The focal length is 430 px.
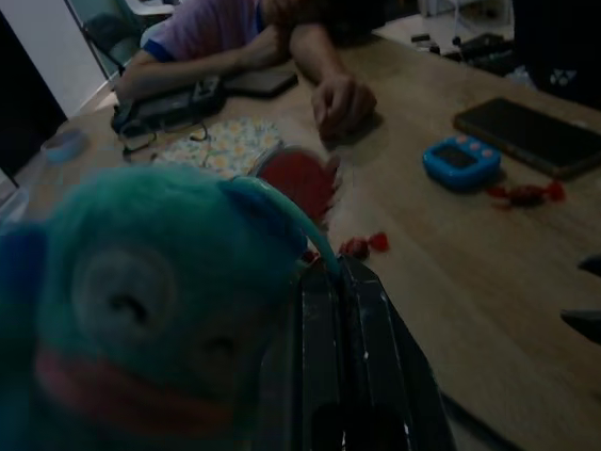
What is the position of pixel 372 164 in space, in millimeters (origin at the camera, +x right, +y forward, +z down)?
(80, 475, -67)

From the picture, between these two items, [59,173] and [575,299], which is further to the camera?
[59,173]

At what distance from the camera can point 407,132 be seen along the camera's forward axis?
0.508m

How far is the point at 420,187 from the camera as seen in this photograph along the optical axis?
423 millimetres

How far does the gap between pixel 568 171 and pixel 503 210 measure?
0.242 ft

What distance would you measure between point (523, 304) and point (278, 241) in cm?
25.5

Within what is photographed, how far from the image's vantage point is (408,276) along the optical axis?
0.341 metres

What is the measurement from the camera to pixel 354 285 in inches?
3.40

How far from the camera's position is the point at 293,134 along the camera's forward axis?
576mm

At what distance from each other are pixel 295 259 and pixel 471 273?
0.262m

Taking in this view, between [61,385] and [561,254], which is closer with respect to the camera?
[61,385]

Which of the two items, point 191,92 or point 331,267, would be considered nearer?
point 331,267

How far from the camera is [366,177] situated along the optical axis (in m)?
0.460

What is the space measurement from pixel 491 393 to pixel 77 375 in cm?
23.5

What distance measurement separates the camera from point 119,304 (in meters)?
0.097

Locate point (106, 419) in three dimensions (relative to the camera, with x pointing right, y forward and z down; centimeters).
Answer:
(-4.5, 10.1, 4.5)

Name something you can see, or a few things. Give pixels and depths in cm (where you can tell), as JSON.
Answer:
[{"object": "plush", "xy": [132, 305], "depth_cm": 9.7}, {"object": "red disc", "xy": [299, 175]}]

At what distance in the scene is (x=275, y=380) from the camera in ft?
0.225
